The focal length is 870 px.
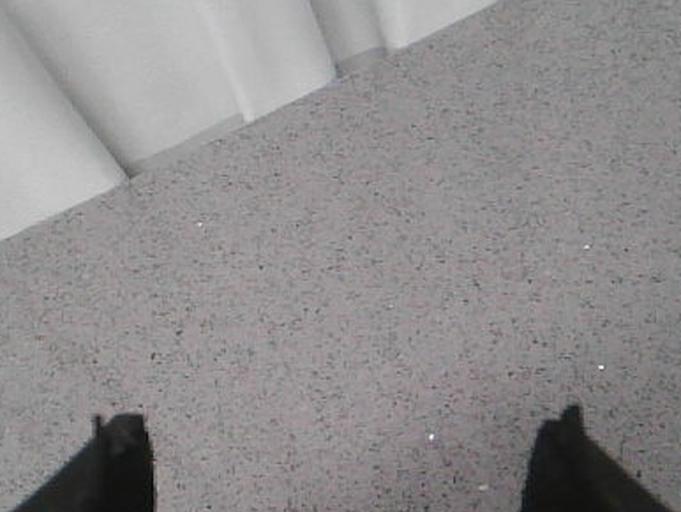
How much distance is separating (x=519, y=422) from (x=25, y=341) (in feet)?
0.96

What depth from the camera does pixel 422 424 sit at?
17.82 inches

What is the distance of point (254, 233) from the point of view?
1.753ft

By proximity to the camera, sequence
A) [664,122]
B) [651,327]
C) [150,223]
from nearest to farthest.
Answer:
1. [651,327]
2. [664,122]
3. [150,223]

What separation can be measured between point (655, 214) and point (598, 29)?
5.78 inches

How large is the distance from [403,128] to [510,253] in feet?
0.38

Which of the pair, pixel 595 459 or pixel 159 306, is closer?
pixel 595 459

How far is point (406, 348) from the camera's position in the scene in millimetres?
476

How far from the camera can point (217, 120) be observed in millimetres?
577

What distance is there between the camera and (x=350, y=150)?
0.55 m

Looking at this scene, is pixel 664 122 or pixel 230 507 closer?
pixel 230 507

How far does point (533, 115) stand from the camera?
541 millimetres

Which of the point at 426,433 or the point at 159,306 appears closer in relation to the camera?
the point at 426,433

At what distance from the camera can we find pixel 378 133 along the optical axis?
557 millimetres

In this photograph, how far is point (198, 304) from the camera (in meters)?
0.52

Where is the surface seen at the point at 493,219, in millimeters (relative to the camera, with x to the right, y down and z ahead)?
(89, -21, 508)

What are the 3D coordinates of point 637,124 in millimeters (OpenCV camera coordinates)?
(179, -79, 523)

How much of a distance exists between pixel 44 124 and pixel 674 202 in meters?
0.36

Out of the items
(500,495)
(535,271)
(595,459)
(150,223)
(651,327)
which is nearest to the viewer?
(595,459)

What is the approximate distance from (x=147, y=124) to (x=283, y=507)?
0.878ft

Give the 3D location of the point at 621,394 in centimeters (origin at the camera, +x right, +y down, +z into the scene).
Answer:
(14.1, 6.9, 44.1)

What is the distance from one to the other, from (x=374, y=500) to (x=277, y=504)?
50mm

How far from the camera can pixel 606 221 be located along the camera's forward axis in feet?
1.62
